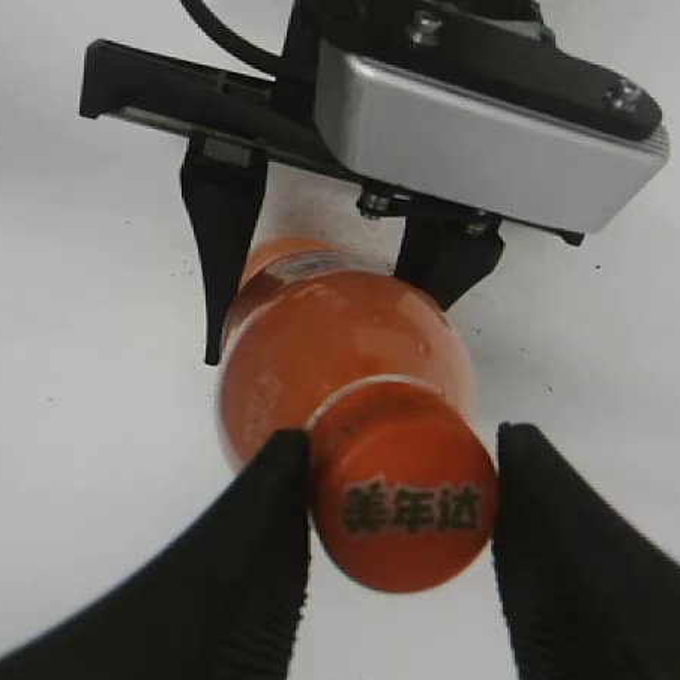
In the gripper's forward direction, the gap from the tips to the bottle measures 1 inch.
The distance from the camera to the orange cap near (404, 476) is 4 inches.
Seen from the hand camera, aiming at the bottle calls for a shift up.
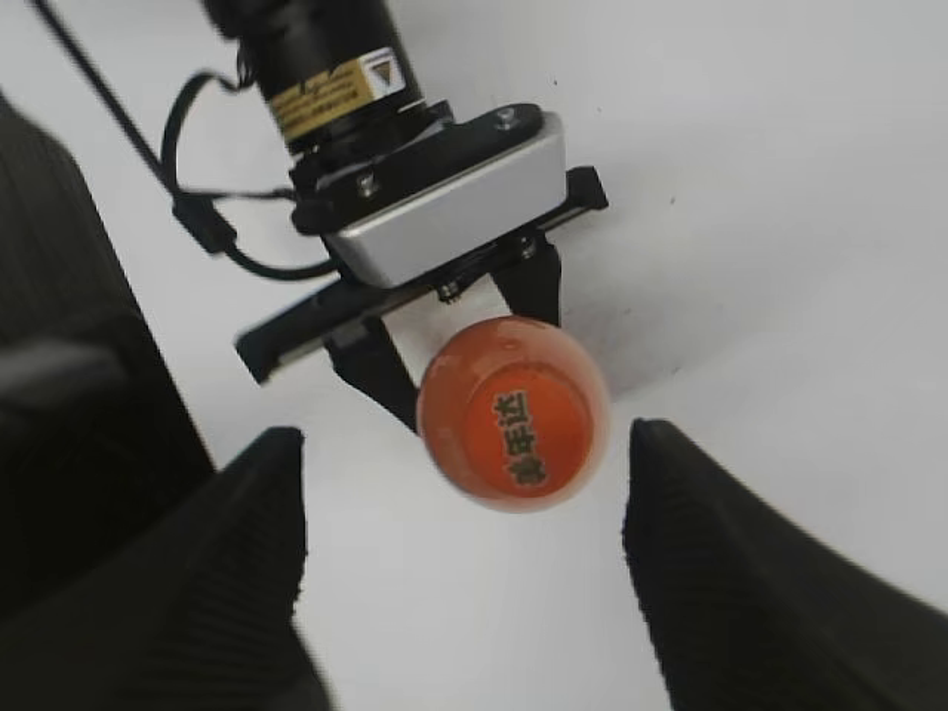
In the gripper's forward direction, the gap from the tips to the label near (328, 97) measures 6 inches.
The distance from the camera to the orange cap is 7 inches.
Seen from the hand camera, aiming at the label near (328, 97) calls for a shift up.
